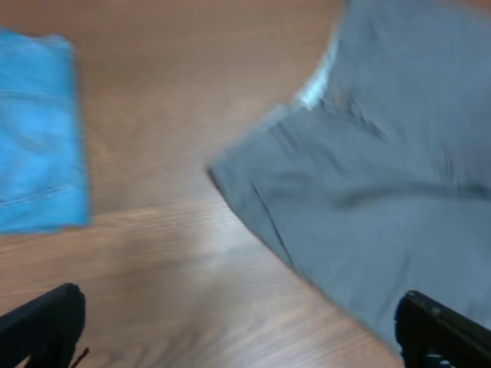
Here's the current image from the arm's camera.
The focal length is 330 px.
Prompt: If you stood in front of the camera, facing it, which way, right or left, would you turn your head to look straight at the grey cloth at pixel column 397, row 184?
Response: left

Prompt: Would the NumPy slice img[:, img.shape[1] // 2:] include the light-blue cloth at pixel column 1, row 172?
Response: no

